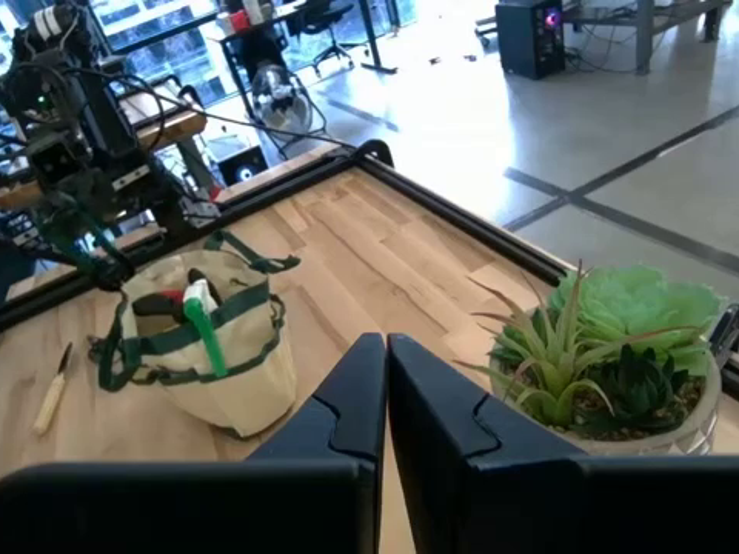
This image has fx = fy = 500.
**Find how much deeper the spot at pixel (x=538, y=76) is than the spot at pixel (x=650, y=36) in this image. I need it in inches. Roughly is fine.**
around 18 in

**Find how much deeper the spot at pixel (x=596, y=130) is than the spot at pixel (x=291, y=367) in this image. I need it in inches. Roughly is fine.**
around 85 in

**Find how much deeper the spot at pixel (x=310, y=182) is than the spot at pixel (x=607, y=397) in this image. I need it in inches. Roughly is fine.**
around 27 in

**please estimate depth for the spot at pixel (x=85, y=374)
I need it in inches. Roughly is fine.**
around 26 in

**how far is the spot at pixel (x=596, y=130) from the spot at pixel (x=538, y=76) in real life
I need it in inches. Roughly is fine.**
around 37 in

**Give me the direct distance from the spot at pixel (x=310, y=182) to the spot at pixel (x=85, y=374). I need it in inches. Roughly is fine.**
around 20 in

